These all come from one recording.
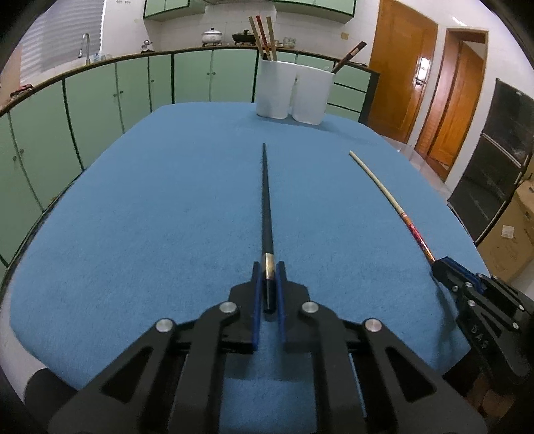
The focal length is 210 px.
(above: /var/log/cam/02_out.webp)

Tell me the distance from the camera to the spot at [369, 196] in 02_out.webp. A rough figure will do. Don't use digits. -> two hundred twenty-one millimetres
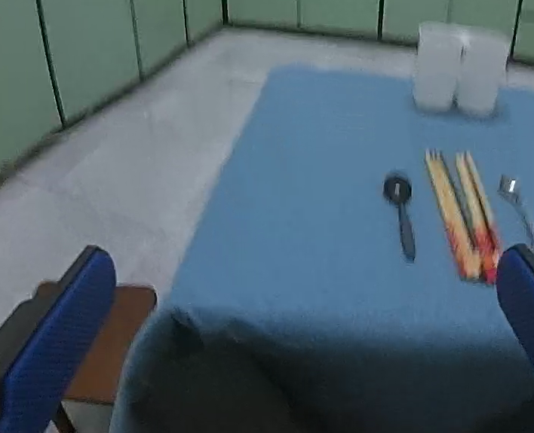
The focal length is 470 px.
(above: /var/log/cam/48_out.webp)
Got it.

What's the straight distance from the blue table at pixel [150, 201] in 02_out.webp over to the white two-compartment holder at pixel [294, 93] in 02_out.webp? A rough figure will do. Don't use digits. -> three hundred forty millimetres
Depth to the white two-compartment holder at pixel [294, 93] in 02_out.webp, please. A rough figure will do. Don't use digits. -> three hundred fifty-seven millimetres
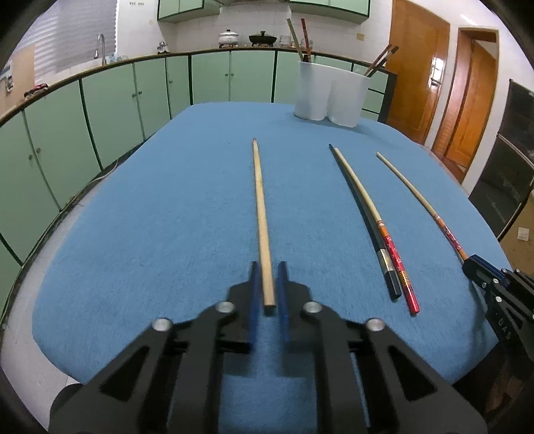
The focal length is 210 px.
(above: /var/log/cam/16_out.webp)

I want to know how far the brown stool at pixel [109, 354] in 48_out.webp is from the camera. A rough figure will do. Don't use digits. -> seven hundred seven millimetres
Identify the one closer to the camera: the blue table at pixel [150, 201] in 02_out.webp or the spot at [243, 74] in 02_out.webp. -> the blue table at pixel [150, 201] in 02_out.webp
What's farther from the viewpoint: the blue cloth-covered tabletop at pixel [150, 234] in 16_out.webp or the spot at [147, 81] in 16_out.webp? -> the spot at [147, 81] in 16_out.webp
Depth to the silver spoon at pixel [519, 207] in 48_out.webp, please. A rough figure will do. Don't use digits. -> five hundred twenty-five millimetres
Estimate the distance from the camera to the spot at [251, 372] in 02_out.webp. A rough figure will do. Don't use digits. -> eighty-eight millimetres
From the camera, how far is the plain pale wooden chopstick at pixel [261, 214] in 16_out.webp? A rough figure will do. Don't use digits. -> one hundred sixty-two millimetres
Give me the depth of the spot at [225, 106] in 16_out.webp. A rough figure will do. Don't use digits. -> four hundred twenty-four millimetres
